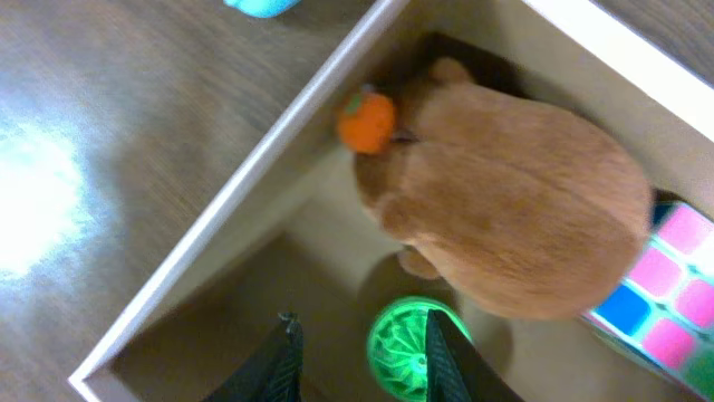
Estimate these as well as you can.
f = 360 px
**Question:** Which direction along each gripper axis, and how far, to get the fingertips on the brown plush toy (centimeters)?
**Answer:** Right: 4.5 cm; up: 2.9 cm; forward: 2.4 cm

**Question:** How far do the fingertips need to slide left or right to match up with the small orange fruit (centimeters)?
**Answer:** Right: 0.5 cm

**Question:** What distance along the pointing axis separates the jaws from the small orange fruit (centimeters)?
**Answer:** 5.1 cm

